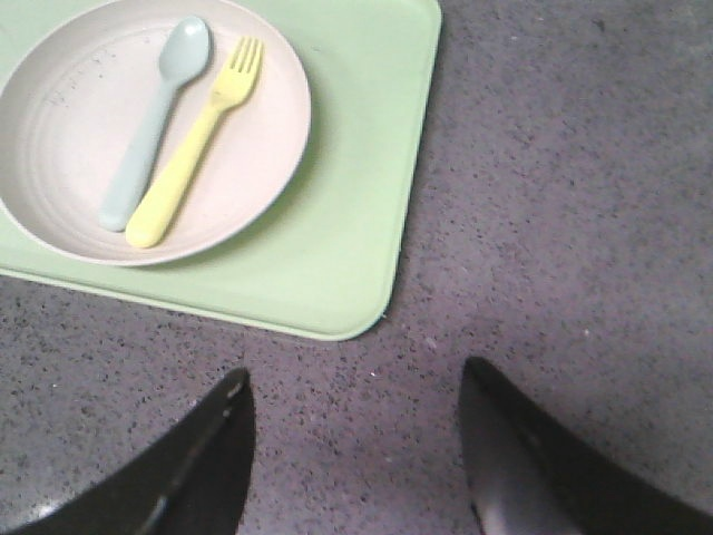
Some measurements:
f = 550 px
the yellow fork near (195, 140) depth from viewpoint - 35 cm.
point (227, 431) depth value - 9 cm.
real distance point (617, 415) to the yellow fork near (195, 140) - 29 cm.
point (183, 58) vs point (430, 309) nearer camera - Point (430, 309).
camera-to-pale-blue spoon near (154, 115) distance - 36 cm.
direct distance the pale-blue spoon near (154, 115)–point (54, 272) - 12 cm.
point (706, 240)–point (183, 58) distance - 35 cm.
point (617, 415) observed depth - 29 cm.
